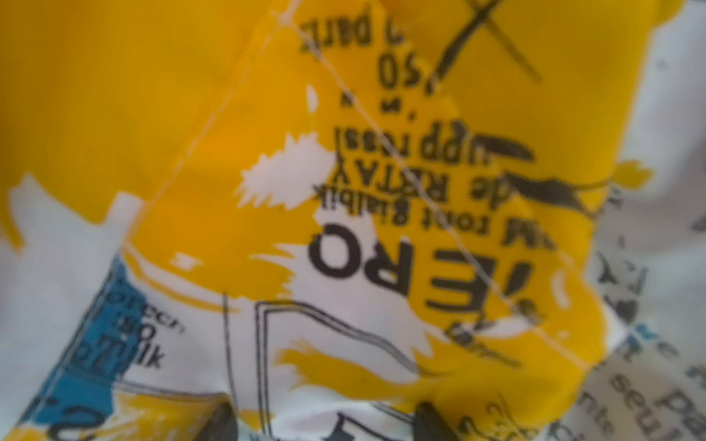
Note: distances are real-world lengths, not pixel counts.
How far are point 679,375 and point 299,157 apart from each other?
9.7 centimetres

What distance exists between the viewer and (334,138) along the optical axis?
0.227 ft

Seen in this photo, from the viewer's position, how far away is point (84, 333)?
0.079 m

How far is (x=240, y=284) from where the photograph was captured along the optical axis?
7.8cm

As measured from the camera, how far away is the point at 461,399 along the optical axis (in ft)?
0.292

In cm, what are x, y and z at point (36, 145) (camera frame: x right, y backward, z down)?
(-6.6, -6.6, -1.5)

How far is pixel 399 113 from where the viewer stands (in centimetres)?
6.7

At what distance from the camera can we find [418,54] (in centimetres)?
6.4

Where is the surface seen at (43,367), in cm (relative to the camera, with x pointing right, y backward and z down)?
(-7.8, -7.8, 3.4)

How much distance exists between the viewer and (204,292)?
7.9cm

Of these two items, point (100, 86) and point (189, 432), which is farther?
point (189, 432)

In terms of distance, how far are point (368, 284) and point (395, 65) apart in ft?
0.143

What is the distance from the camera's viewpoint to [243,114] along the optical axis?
0.221 feet

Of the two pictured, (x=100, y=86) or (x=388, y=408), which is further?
(x=388, y=408)

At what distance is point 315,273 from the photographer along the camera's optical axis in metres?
0.078

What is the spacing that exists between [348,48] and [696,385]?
0.332ft

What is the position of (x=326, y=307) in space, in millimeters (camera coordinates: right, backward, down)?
(-7, -81, 20)

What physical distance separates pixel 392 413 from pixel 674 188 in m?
0.079

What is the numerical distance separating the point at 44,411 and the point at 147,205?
6.0 centimetres

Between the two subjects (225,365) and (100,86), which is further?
(225,365)

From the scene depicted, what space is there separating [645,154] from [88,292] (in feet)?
0.401
